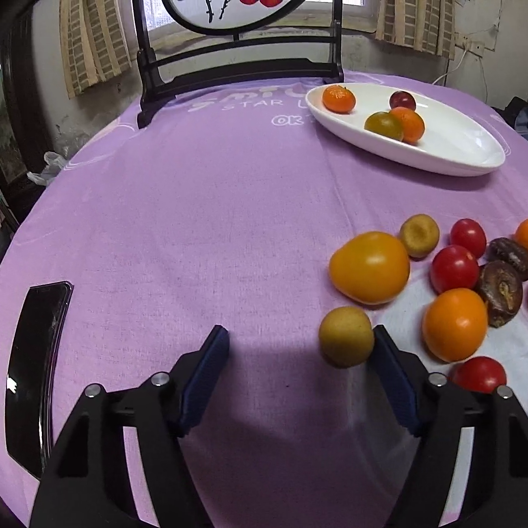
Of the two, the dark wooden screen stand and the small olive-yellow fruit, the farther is the dark wooden screen stand.
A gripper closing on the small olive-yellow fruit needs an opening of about 2.5 centimetres.
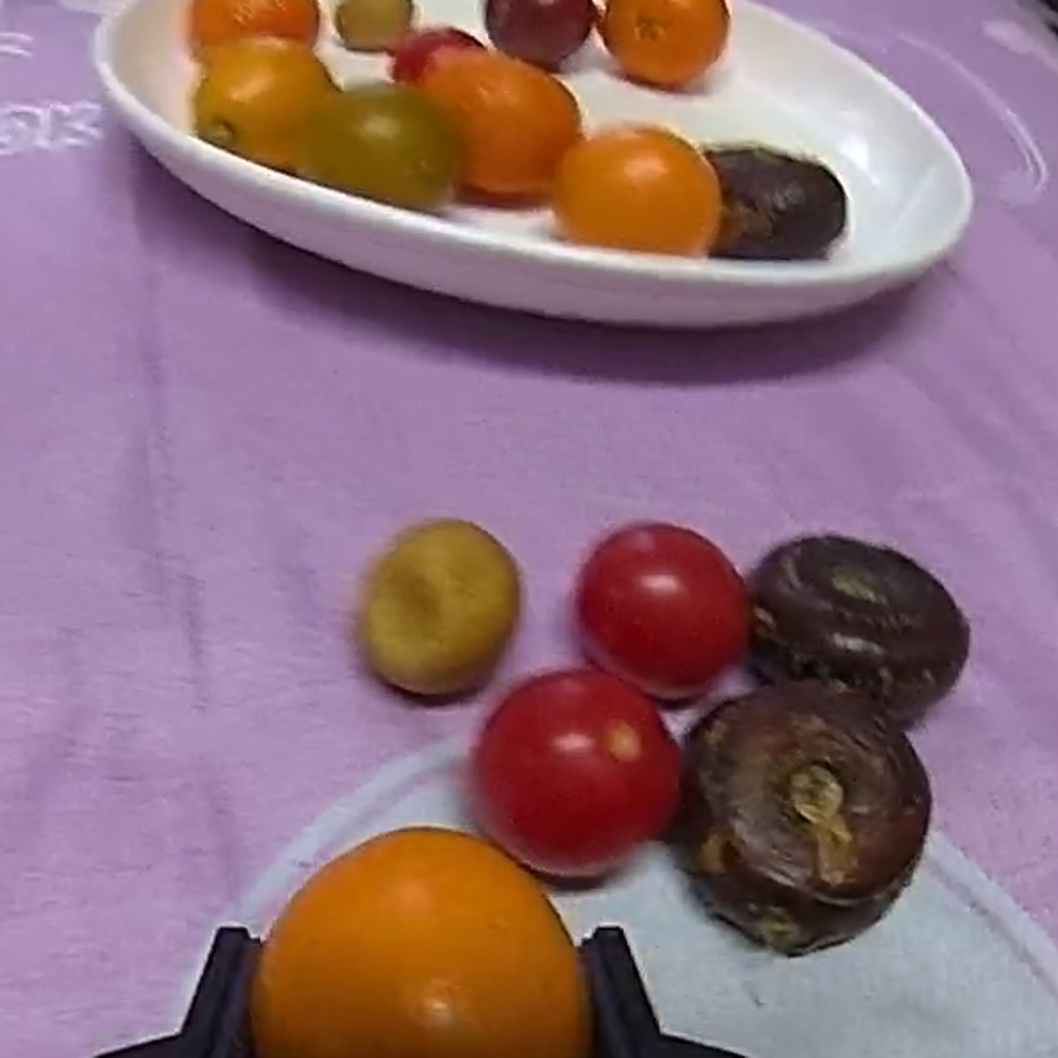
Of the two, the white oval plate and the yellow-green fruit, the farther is the white oval plate.
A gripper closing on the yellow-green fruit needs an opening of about 2.5 centimetres.
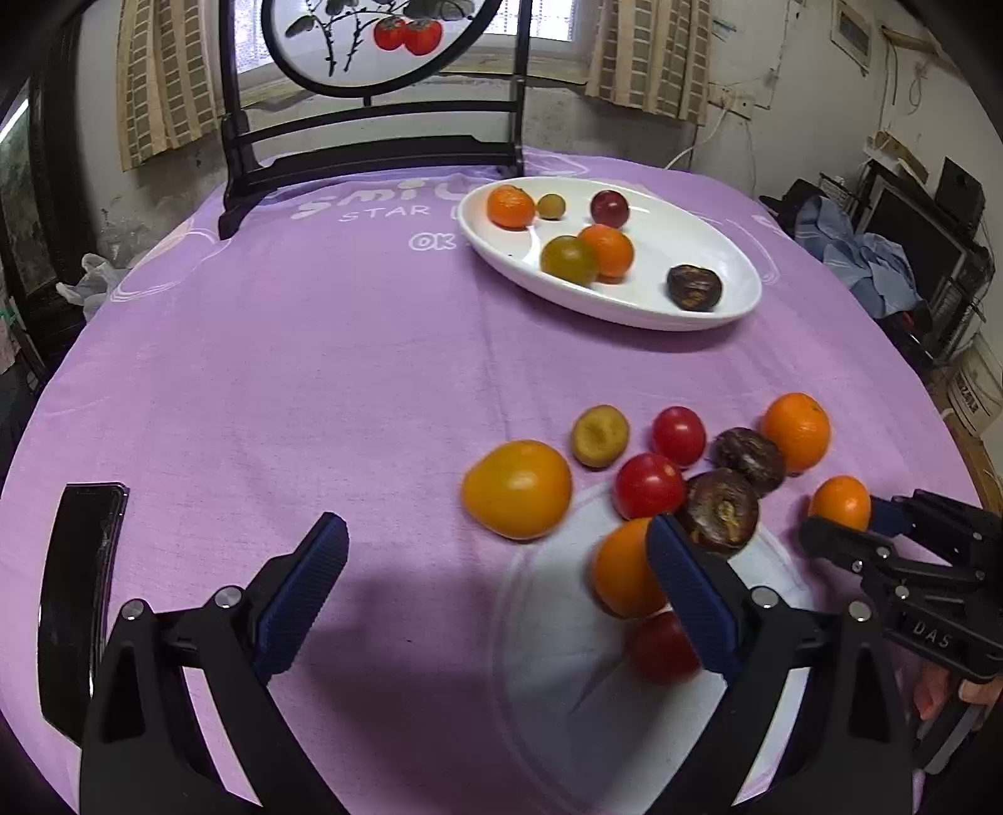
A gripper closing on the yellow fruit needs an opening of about 3.8 centimetres.
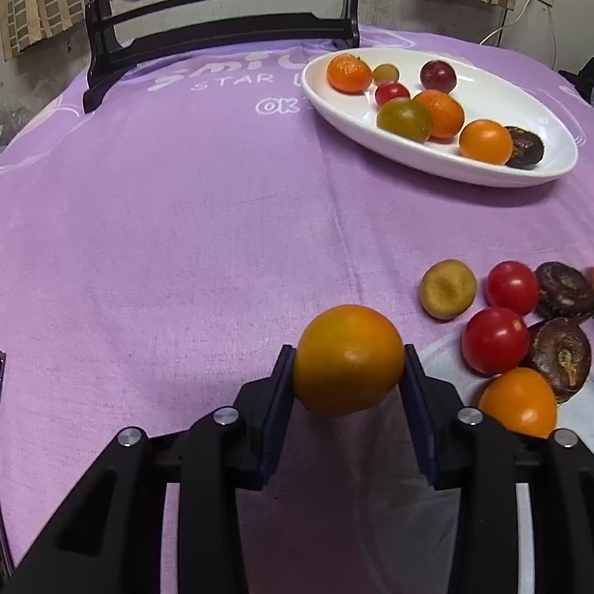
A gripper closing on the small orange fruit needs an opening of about 3.6 centimetres.
